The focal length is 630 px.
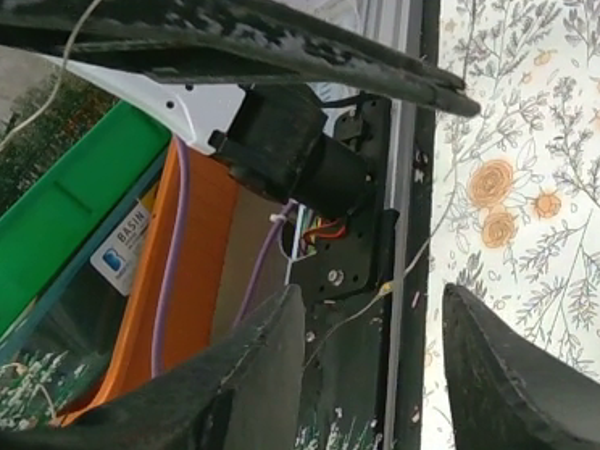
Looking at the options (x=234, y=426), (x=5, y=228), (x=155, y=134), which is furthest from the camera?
(x=155, y=134)

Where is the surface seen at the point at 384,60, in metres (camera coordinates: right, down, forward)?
(0.012, -0.024, 0.090)

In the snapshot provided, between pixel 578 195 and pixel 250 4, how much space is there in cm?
35.6

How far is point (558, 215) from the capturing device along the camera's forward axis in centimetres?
39.6

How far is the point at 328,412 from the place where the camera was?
487mm

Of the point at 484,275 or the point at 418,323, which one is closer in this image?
the point at 484,275

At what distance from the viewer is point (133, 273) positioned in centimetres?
59.6

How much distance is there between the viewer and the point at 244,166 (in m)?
0.469

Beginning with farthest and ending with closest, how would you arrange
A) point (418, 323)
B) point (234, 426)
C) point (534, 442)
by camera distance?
1. point (418, 323)
2. point (234, 426)
3. point (534, 442)

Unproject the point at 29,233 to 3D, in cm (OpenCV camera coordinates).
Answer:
(-22.5, 0.7, 56.0)

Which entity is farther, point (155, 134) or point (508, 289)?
point (155, 134)

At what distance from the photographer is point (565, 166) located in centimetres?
40.7

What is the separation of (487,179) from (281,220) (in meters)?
0.243

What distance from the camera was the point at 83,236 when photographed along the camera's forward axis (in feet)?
1.923

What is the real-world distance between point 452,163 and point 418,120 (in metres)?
0.078

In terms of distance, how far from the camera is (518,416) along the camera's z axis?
6.9cm

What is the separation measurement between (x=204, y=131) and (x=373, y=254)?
0.164 metres

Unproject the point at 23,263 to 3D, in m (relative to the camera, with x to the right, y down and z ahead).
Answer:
(-0.225, 0.032, 0.548)

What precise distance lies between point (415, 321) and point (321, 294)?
105 mm

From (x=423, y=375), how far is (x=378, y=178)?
0.600 ft

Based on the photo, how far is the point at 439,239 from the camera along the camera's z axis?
47.1 centimetres

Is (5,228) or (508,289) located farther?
(5,228)

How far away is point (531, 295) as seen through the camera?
15.27 inches
